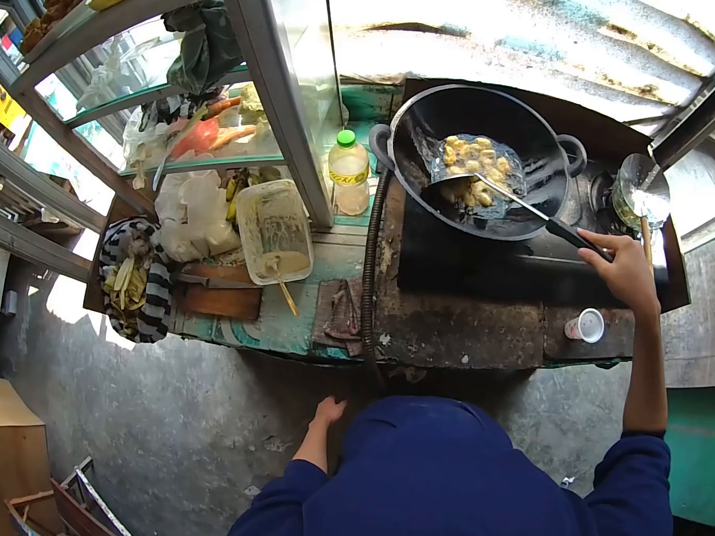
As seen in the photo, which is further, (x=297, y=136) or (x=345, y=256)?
(x=345, y=256)

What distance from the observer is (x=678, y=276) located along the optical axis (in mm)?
511

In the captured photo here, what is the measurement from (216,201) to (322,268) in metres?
0.287

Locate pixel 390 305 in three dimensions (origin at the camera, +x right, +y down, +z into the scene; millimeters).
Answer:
(68, 78, 661)

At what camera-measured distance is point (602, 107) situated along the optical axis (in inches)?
21.40

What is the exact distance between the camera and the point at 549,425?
120.7 centimetres

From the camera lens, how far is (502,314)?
64.0cm

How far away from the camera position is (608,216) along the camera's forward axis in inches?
24.02

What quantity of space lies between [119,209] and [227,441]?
3.694 ft

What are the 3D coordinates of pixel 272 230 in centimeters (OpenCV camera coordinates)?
(-18.8, -8.2, 68.9)

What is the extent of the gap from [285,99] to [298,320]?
455mm

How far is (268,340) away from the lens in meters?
0.663

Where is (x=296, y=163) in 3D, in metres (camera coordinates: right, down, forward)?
(-0.098, -0.161, 0.476)

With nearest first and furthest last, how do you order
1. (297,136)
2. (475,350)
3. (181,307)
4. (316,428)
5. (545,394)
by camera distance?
(297,136) → (316,428) → (475,350) → (181,307) → (545,394)

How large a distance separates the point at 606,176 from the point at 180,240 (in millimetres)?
1086

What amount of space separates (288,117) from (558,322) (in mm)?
681

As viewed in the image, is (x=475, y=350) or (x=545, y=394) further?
(x=545, y=394)

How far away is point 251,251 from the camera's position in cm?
65.3

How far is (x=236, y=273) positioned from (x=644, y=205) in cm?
98.0

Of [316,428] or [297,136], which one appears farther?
[316,428]

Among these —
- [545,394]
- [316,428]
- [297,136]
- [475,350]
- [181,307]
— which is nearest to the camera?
[297,136]

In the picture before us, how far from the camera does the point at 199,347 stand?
1.432 meters

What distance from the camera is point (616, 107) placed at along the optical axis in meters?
0.533
